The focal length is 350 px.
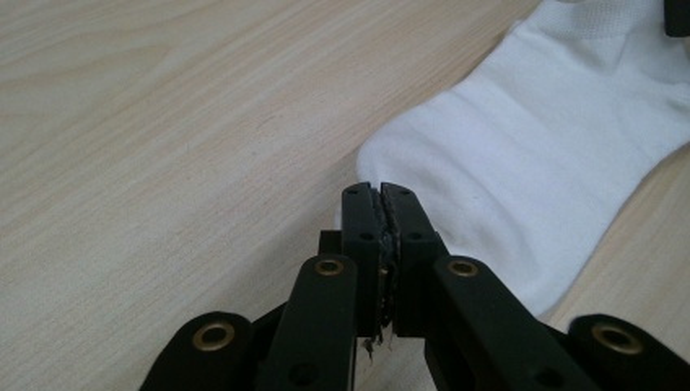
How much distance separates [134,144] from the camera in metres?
0.14

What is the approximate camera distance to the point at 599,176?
145mm

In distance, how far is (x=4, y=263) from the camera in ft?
0.37

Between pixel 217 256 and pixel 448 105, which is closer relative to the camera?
pixel 217 256

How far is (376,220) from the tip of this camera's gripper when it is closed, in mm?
26

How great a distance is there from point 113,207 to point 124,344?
0.05 meters

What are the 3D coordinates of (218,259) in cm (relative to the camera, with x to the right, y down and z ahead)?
(-4.3, 2.2, 12.1)

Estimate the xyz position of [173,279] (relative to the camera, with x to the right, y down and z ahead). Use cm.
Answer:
(-5.7, 2.8, 11.7)

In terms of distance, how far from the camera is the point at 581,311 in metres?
0.12

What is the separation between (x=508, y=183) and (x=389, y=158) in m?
0.05

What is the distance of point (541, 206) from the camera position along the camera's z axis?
0.417ft

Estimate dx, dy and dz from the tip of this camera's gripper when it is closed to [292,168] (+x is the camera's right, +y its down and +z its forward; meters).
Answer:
(-0.030, -0.018, 0.025)

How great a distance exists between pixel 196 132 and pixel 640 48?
8.34 inches

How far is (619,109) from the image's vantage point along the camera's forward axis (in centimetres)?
15.9

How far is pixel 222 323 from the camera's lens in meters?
0.06

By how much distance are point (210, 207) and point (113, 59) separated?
8.4 cm

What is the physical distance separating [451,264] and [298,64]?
4.93 inches

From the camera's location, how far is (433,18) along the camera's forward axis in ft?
0.61

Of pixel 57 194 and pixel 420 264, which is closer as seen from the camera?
pixel 420 264

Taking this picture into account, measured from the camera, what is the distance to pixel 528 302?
0.10 m

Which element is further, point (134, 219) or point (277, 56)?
point (277, 56)

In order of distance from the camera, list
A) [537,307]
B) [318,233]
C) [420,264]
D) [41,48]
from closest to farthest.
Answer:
[420,264]
[537,307]
[318,233]
[41,48]

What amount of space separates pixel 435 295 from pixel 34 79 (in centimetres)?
17.5

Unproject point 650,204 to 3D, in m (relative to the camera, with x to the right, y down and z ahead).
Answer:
(0.131, 0.004, 0.151)

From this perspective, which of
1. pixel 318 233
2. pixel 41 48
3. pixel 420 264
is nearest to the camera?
pixel 420 264

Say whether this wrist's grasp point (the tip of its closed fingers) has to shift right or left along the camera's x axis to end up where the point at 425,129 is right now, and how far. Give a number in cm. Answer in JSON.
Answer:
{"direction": "right", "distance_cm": 2.0}

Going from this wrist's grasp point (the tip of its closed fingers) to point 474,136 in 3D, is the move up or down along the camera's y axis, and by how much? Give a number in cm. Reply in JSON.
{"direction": "up", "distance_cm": 3.1}
